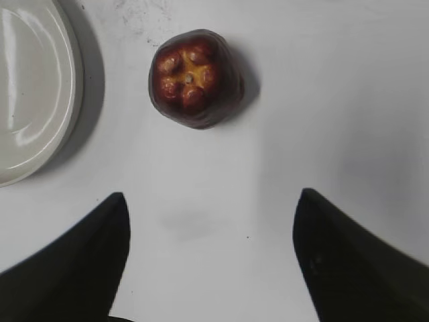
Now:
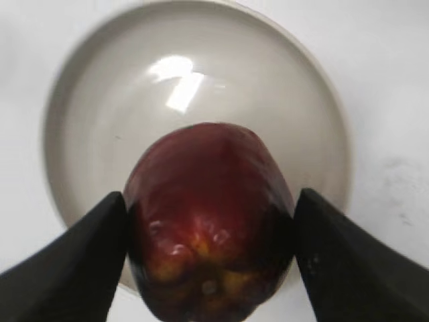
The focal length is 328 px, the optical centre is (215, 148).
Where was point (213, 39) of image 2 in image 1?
out of view
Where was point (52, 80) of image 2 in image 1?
out of view
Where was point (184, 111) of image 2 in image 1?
out of view
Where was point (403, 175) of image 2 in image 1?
[142, 17]
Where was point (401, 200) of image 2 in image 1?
[152, 38]
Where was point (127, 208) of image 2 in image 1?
on the gripper
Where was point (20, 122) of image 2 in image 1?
out of view
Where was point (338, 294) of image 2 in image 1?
on the gripper
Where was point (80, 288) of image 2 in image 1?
on the gripper
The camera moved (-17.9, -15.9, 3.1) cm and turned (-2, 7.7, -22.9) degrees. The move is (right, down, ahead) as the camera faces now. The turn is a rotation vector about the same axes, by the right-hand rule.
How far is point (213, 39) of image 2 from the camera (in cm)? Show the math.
Match in image 1: out of view, so can't triangulate
Depth by eye ≈ 21.8 cm
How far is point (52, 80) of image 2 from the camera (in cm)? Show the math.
Match in image 1: out of view, so can't triangulate
Depth by eye ≈ 22.4 cm
